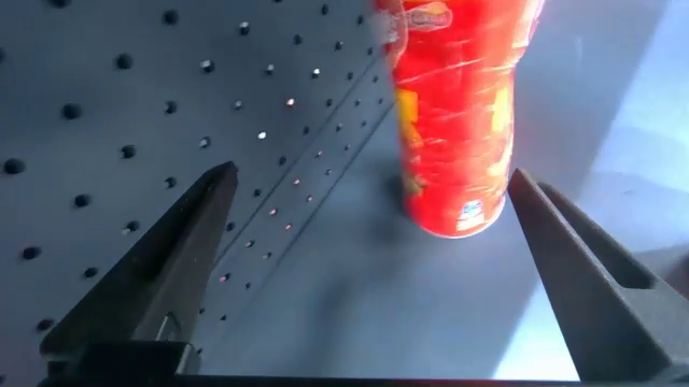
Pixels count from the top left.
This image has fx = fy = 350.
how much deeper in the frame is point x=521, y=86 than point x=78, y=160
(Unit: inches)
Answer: 6.7 inches.
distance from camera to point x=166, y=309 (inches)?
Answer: 3.1 inches.
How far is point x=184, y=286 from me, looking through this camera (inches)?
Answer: 3.5 inches.
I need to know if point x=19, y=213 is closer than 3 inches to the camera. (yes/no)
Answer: No.
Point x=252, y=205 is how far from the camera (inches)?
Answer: 8.5 inches.
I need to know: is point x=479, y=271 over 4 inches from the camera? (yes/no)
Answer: Yes.
